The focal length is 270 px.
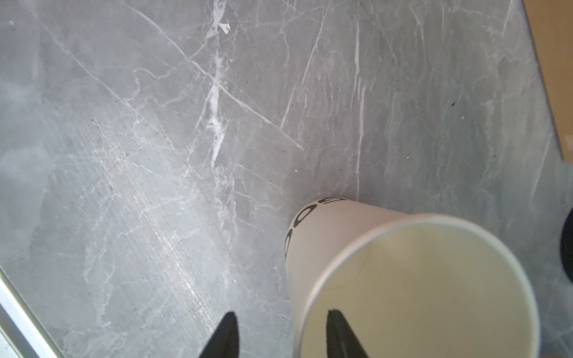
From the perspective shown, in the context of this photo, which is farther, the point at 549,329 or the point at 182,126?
the point at 549,329

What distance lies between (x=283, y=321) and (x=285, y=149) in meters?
0.118

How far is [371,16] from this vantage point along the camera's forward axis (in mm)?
189

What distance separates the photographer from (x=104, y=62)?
0.552ft

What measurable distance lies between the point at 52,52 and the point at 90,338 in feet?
0.575

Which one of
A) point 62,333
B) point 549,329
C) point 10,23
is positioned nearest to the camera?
point 10,23

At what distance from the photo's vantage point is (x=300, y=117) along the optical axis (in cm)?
18.9

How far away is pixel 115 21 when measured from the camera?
167 mm

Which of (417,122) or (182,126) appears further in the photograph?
(417,122)

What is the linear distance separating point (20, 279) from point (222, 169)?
14.5cm

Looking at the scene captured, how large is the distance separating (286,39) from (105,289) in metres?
0.199

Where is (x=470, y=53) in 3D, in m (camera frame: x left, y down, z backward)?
(-0.137, -0.088, -0.201)

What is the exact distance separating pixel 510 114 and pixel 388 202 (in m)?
0.117

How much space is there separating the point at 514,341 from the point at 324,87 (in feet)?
0.509

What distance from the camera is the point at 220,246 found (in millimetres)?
190

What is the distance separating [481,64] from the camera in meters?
0.204

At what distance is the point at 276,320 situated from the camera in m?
0.201

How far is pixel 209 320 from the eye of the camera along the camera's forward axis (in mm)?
194

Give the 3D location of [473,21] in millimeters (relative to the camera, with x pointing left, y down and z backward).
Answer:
(-139, -109, -199)

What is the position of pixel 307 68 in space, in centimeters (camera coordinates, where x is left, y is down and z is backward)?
(-1.4, -7.2, -18.6)

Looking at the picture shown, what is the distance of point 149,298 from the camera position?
0.187 metres

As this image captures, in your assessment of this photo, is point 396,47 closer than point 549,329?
Yes

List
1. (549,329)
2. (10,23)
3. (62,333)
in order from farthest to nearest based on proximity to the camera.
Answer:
(549,329) > (62,333) > (10,23)
